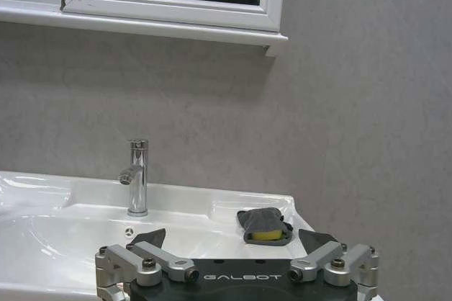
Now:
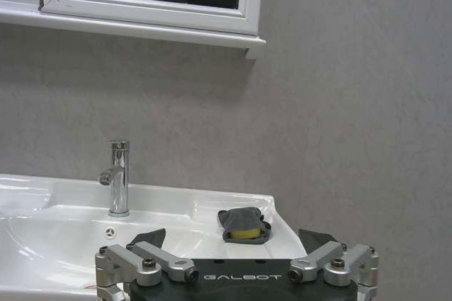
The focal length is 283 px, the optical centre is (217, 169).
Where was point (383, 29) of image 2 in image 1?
[409, 23]
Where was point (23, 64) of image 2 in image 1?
[44, 64]
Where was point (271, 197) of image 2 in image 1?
[291, 197]
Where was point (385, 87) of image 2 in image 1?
[410, 84]
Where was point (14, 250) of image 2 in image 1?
[36, 249]
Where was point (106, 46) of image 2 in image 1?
[125, 45]
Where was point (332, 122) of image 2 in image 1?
[354, 120]
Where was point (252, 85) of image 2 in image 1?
[272, 83]
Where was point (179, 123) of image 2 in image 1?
[198, 122]
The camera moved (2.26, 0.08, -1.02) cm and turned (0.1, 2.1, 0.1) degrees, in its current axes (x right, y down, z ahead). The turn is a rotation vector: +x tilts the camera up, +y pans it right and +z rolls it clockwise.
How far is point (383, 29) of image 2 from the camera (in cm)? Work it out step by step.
Same point in image 1: (409, 23)
Lens distortion: small
Without the rotation = (409, 23) rotated by (-0.1, -2.1, -0.1) degrees = (394, 27)
Disparity in x = 394 - 383 = 11 px
Pixels from centre = 394 - 217 = 177 px
Depth = (focal length · move right - pixels from centre · move ahead) / disparity = (283 · 2.26 - 177 · (-1.02)) / 11 = (639.58 - (-180.54)) / 11 = 820.12 / 11 = 74.6 cm
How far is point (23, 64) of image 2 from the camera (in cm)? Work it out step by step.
Same point in image 1: (44, 64)
Lens distortion: small
Without the rotation = (44, 64) rotated by (-0.1, -2.1, -0.1) degrees = (29, 62)
Disparity in x = 29 - 23 = 6 px, too small to triangulate
Depth by eye ≈ 72.9 cm
